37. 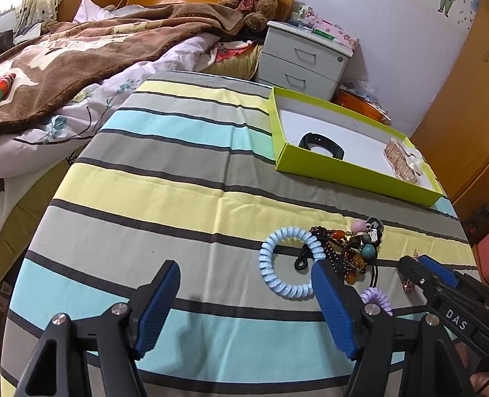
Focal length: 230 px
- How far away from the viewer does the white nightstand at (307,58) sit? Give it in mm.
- Around 834 mm.
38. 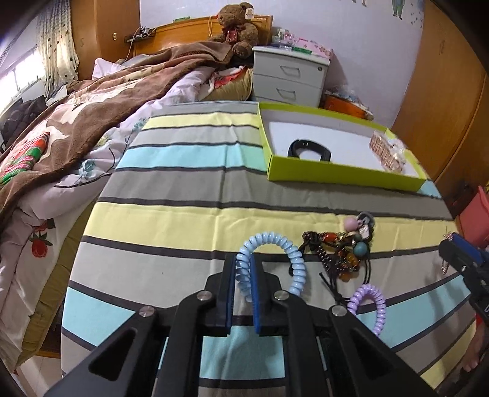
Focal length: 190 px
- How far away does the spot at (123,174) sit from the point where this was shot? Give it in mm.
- It's 200 mm away.
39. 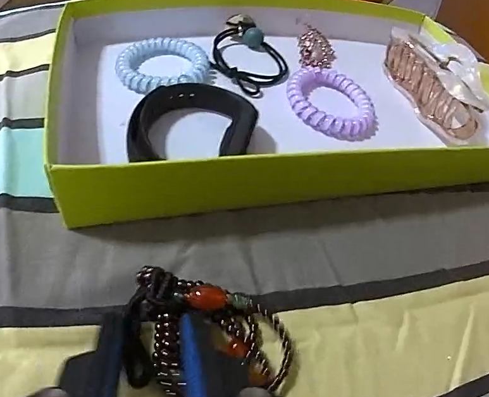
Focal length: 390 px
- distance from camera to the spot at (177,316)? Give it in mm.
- Somewhere near 116 mm.
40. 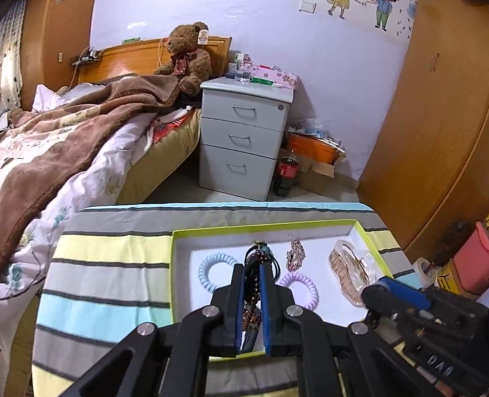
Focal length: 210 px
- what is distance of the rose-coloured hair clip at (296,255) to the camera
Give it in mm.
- That's 270 mm.
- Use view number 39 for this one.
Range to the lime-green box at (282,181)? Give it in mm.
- Roughly 146 mm from the viewpoint.
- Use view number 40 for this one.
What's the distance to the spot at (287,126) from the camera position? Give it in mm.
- That's 1228 mm.
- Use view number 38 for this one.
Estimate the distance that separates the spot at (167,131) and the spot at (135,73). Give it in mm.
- Just about 936 mm.
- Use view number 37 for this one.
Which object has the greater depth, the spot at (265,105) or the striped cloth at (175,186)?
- That would be the spot at (265,105).
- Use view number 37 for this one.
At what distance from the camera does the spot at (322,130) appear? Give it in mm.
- Its depth is about 306 mm.
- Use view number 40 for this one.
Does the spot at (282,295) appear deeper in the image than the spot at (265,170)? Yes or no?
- no
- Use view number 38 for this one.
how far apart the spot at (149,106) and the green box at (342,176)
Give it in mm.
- Close to 522 mm.
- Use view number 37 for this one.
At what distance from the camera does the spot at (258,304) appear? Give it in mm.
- Somewhere near 137 mm.
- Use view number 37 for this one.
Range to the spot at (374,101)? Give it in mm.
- Roughly 1133 mm.
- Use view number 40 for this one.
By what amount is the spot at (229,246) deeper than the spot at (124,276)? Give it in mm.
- Just about 58 mm.
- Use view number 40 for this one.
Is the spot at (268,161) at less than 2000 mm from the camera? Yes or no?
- yes
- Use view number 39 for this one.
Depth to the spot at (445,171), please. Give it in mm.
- The spot at (445,171) sits about 174 mm away.
